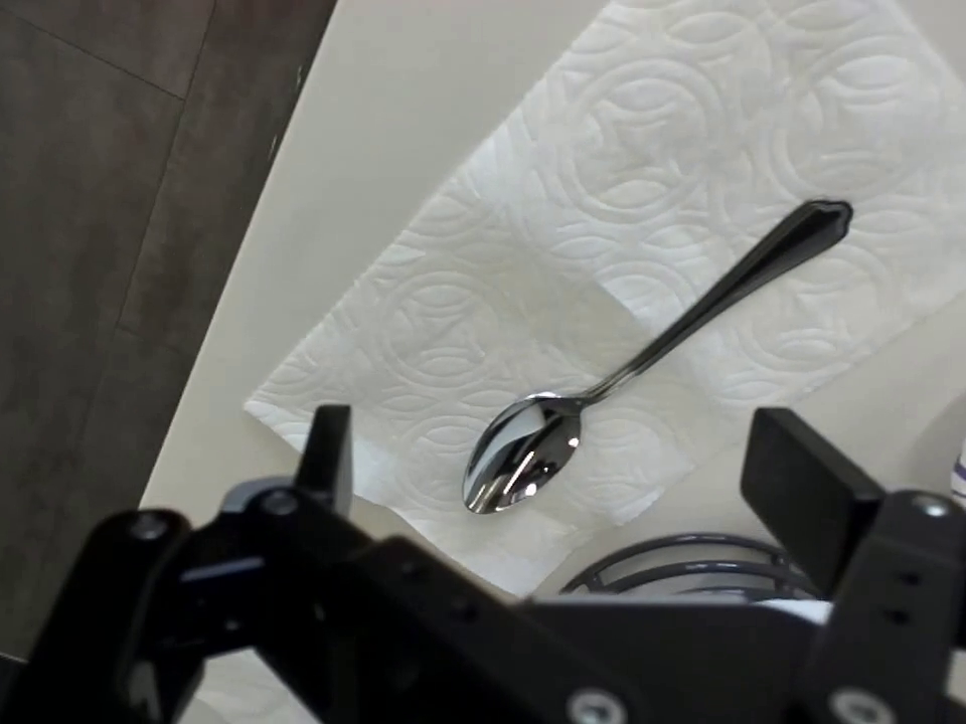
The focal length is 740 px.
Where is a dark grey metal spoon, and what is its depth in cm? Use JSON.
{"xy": [526, 454], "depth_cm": 32.8}
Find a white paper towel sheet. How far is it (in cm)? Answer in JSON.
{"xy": [453, 312], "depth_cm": 30.1}
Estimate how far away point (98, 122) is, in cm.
114.0
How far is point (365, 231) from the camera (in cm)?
28.7
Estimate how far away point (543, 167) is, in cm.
26.5
